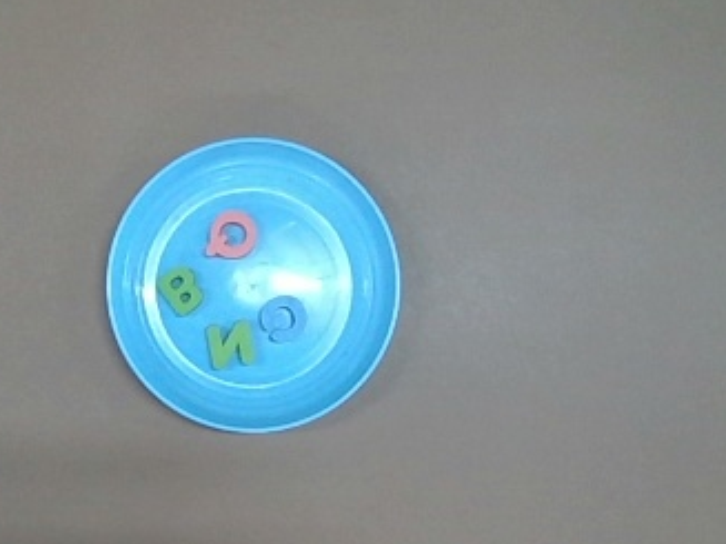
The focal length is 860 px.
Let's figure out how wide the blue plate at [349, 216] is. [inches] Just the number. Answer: 7.8
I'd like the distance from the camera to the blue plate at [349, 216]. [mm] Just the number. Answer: 586
